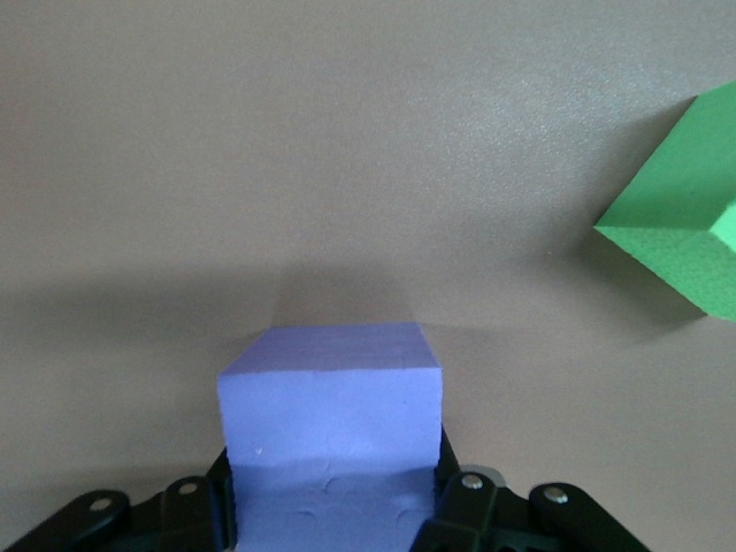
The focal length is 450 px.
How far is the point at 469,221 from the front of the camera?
0.17 metres

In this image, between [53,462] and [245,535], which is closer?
[245,535]

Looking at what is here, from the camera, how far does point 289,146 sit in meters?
0.17

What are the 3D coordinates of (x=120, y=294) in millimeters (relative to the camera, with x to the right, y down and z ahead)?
(-100, 7, 177)

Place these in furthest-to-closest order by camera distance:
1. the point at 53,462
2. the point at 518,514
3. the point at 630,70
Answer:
the point at 53,462, the point at 630,70, the point at 518,514

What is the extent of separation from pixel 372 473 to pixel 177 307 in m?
0.10

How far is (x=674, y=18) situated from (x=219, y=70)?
16.8 cm

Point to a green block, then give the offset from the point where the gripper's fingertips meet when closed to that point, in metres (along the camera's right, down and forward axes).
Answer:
[677, 230], offset (0.097, -0.073, -0.041)

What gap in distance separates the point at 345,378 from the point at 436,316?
71 millimetres

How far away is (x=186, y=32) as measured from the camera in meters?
0.16

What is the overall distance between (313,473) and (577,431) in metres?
0.12

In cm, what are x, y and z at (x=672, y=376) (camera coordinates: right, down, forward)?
(12.2, 4.0, 17.9)

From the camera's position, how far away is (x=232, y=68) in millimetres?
165

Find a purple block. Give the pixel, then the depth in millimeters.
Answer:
(330, 426), 116 millimeters

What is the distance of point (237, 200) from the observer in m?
0.17

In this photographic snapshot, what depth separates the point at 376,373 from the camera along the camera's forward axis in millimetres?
114

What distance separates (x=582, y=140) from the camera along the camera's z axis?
0.545ft

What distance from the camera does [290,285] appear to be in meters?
0.17

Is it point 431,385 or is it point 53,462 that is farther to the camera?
point 53,462
